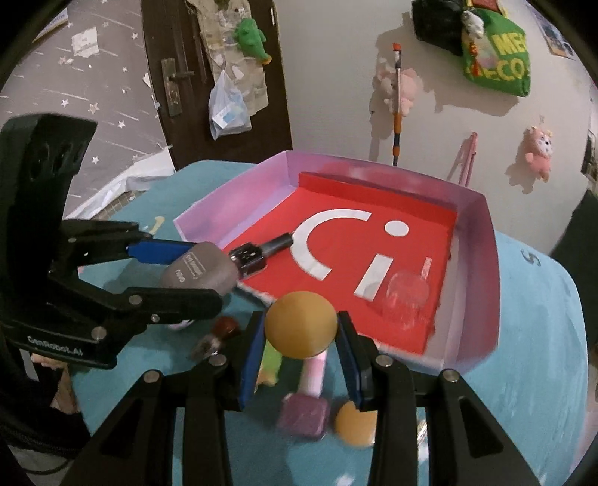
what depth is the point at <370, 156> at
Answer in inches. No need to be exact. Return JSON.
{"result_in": 45}
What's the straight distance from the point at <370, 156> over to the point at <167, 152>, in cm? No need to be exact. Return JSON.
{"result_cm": 102}
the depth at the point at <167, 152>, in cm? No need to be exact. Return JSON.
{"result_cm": 67}
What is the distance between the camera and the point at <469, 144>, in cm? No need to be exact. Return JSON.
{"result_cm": 77}
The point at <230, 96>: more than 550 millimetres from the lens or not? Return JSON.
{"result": true}
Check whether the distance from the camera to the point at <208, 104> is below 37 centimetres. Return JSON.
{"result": false}
